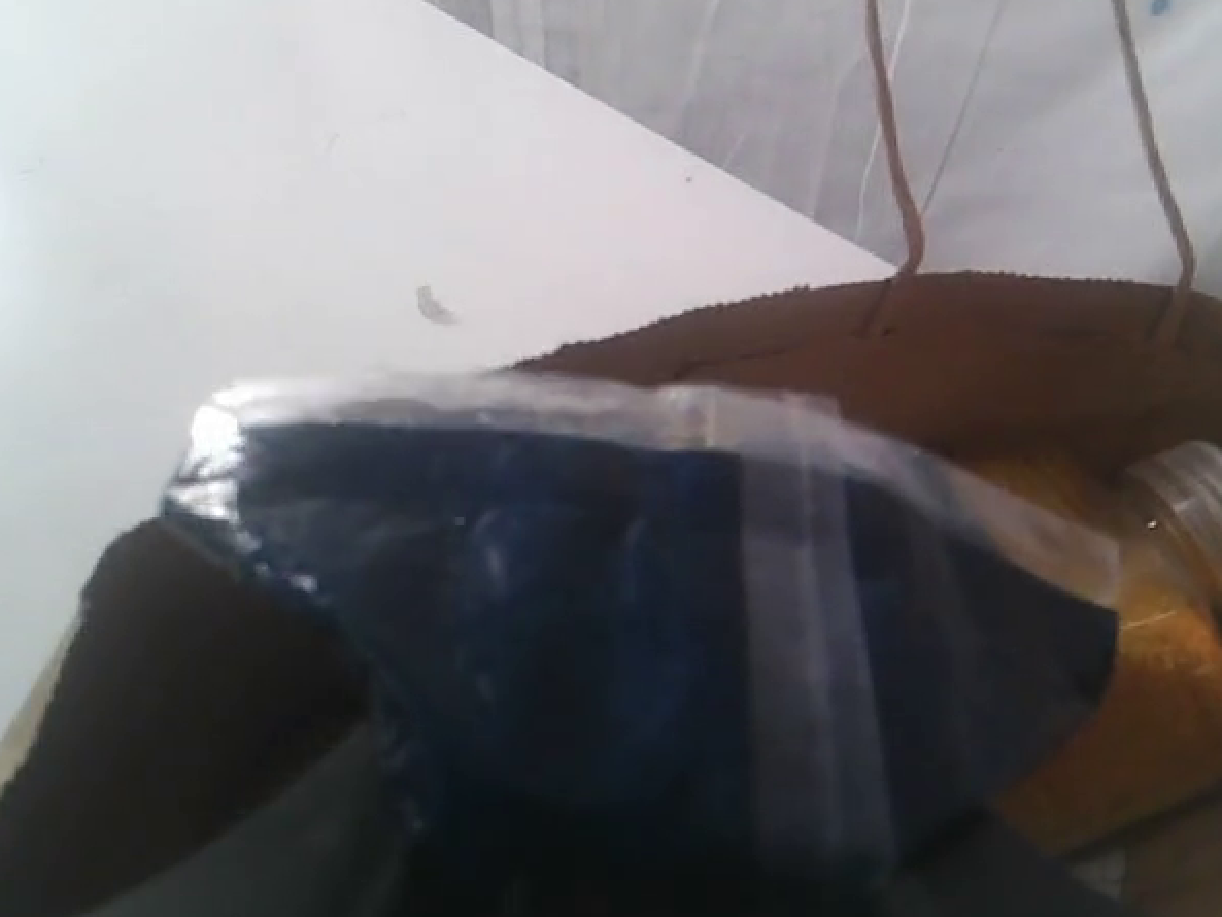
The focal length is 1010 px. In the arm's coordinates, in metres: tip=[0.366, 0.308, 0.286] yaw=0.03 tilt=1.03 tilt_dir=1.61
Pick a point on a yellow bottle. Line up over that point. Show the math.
Yellow bottle: pixel (1157, 689)
Spot straight below the gripper: below the image
Gap right in the image ≈ 0.095 m
Gap up in the image ≈ 0.031 m
Image right, in the arm's axes = (cos(yaw), sin(yaw)) = (cos(0.03), sin(0.03)) = (1.000, 0.030)
Image up, in the arm's axes = (-sin(yaw), cos(yaw)) = (-0.030, 1.000)
Move = gap right × image right + gap up × image up = 0.095 × (1.000, 0.030) + 0.031 × (-0.030, 1.000) = (0.094, 0.034) m
Target = tip + move = (0.366, 0.308) + (0.094, 0.034) = (0.460, 0.342) m
Distance to move = √(0.094² + 0.034²) = 0.100 m
Already lined up (within 0.02 m)? 0.100 ≥ 0.02, so no
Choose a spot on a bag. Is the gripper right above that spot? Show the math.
Bag: pixel (971, 332)
Spot straight below the gripper: below the image
Gap right in the image ≈ 0.074 m
Gap up in the image ≈ 0.109 m
Image right, in the arm's axes = (cos(yaw), sin(yaw)) = (cos(0.03), sin(0.03)) = (1.000, 0.030)
Image up, in the arm's axes = (-sin(yaw), cos(yaw)) = (-0.030, 1.000)
Move = gap right × image right + gap up × image up = 0.074 × (1.000, 0.030) + 0.109 × (-0.030, 1.000) = (0.071, 0.111) m
Target = tip + move = (0.366, 0.308) + (0.071, 0.111) = (0.437, 0.419) m
Distance to move = √(0.071² + 0.111²) = 0.132 m
Lined up (within 0.02 m)? 0.132 ≥ 0.02, so no
